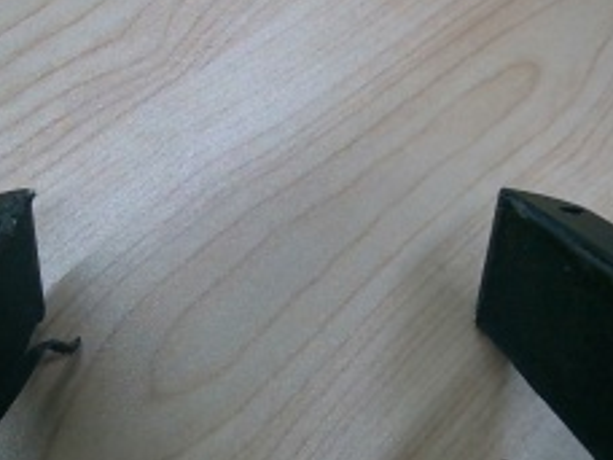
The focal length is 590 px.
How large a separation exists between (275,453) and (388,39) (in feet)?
0.296

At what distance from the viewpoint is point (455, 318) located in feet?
0.348

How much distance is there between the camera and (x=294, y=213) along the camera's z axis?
0.363 feet

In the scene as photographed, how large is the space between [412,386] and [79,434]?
0.055 m

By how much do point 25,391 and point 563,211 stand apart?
0.086m

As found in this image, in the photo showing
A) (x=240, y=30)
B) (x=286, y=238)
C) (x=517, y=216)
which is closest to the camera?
(x=517, y=216)

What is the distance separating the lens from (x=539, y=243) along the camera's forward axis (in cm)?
8.2

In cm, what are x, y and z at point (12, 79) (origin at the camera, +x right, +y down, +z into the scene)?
(-6.2, -3.2, 11.5)

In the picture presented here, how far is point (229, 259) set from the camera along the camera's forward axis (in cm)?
10.5

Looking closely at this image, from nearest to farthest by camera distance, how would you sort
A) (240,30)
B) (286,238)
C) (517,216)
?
1. (517,216)
2. (286,238)
3. (240,30)

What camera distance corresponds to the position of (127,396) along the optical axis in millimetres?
92

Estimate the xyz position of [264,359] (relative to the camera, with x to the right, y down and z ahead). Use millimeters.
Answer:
(-7, 22, 98)

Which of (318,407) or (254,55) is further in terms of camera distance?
(254,55)

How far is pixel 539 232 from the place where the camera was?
0.268ft

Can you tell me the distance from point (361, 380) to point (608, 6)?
107 millimetres

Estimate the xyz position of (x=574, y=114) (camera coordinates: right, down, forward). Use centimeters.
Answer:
(5.4, -2.4, 13.0)

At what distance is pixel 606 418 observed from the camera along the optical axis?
7.3 cm

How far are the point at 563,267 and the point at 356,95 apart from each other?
0.061 metres

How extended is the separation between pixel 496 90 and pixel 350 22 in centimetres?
3.4

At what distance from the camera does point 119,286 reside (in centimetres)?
10.0

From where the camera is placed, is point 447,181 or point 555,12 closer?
point 447,181

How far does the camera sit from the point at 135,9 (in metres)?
0.128

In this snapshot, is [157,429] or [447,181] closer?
[157,429]
